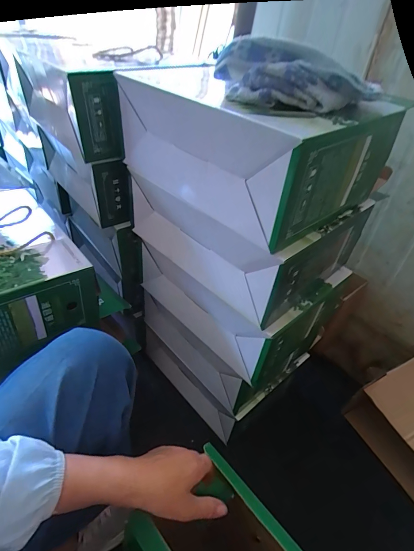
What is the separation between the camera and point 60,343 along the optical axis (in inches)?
14.78

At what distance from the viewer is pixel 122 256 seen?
746mm

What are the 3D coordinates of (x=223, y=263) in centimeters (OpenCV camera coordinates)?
(2.7, -1.9, 51.5)

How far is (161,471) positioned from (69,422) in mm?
112

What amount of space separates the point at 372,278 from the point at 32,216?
2.833 ft

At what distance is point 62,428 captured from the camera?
337 mm

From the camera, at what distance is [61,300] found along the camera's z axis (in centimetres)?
53.5

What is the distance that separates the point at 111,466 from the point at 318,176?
384 millimetres

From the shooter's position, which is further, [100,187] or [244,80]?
[100,187]

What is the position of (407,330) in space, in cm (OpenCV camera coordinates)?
(54.4, 14.8, 86.7)

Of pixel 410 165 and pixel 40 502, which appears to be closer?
pixel 40 502

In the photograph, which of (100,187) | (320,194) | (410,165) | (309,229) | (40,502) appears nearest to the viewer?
(40,502)

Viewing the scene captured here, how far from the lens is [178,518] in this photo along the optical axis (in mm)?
339

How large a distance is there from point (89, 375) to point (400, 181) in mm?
782

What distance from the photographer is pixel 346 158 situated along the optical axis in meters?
0.39

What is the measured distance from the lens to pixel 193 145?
47.9 cm

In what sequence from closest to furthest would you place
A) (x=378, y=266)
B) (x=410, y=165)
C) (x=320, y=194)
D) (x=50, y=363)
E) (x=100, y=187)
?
1. (x=50, y=363)
2. (x=320, y=194)
3. (x=100, y=187)
4. (x=410, y=165)
5. (x=378, y=266)

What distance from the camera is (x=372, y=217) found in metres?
0.84

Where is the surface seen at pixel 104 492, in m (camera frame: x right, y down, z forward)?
(-0.100, 0.212, 0.310)

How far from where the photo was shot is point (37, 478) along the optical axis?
279 mm

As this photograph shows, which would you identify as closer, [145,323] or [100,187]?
[100,187]

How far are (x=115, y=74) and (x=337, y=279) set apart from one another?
0.50m

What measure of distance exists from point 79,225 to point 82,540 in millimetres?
785
